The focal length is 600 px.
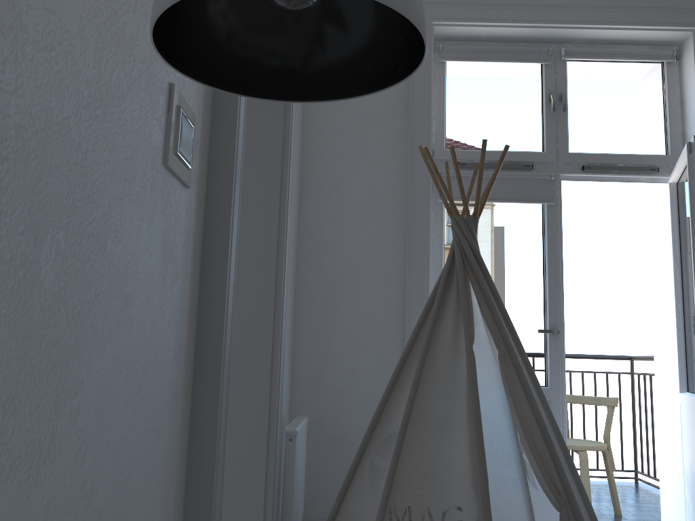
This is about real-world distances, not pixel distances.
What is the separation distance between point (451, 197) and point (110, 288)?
1.57m

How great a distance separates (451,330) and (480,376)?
29 cm

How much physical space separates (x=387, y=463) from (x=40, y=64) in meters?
1.69

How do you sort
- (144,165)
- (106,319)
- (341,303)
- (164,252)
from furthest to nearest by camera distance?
(341,303)
(164,252)
(144,165)
(106,319)

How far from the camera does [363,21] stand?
1.68 ft

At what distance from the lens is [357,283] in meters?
2.77

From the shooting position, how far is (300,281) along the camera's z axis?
2777 millimetres

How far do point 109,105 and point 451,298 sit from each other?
1531 mm

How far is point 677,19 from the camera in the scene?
291 centimetres

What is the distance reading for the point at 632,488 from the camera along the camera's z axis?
14.9 ft

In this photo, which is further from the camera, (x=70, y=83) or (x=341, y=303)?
(x=341, y=303)

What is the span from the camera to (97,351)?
68cm

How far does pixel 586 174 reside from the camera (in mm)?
2969

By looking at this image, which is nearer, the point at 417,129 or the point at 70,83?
the point at 70,83

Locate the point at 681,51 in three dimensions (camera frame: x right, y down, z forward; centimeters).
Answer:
(168, -107, 303)

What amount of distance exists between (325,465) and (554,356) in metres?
1.17

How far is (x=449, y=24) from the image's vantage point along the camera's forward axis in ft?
9.68

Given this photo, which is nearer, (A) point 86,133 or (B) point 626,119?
(A) point 86,133

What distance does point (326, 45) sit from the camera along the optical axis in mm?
535

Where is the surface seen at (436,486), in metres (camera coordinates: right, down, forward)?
(0.27, 0.66, 1.79)

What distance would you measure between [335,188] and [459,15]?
1049 mm

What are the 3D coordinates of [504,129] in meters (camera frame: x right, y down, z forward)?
(0.79, -0.68, 3.02)

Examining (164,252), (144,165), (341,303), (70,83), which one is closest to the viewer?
(70,83)
